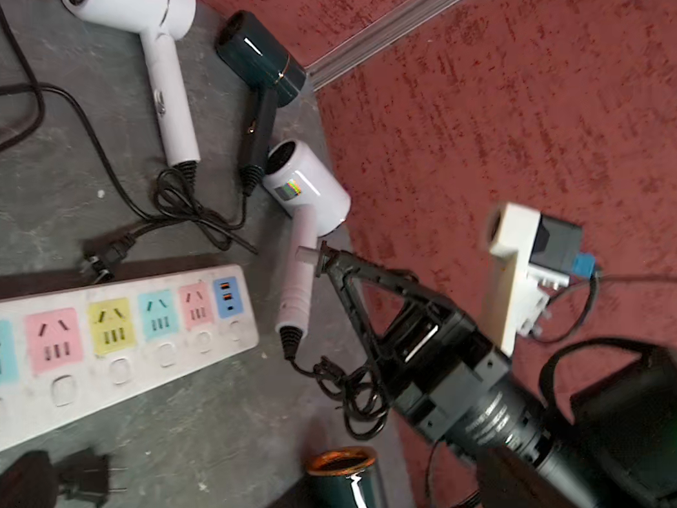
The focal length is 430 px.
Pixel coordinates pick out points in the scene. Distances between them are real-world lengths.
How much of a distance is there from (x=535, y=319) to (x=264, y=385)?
0.912 ft

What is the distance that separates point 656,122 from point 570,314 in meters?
0.25

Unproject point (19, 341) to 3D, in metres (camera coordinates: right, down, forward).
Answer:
(-0.193, 0.050, 0.237)

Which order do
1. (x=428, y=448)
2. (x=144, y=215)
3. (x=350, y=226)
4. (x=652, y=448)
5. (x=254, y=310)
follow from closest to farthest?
(x=652, y=448) → (x=144, y=215) → (x=254, y=310) → (x=428, y=448) → (x=350, y=226)

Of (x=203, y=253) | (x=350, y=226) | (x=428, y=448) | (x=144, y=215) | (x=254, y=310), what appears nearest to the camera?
(x=144, y=215)

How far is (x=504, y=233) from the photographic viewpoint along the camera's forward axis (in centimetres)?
28.5

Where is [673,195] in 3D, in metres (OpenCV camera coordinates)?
(0.398, -0.070, 0.604)

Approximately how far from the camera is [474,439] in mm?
284

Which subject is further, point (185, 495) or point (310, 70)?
point (310, 70)

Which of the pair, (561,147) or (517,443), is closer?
(517,443)

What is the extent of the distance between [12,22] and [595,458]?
1.620 feet

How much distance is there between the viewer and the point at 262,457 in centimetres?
43.5

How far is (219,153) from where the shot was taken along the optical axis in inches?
19.50

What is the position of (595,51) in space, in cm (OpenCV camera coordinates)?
(33.9, -25.9, 64.0)

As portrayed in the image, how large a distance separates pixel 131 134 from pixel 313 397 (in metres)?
0.35

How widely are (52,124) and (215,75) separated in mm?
252

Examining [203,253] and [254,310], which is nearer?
[203,253]

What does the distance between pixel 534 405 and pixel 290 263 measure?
272 mm

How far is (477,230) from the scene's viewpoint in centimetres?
70.9

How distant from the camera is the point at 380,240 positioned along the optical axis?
781 mm

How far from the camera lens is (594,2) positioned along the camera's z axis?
0.64 metres

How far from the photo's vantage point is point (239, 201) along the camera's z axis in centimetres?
50.4

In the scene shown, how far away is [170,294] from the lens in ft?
1.14
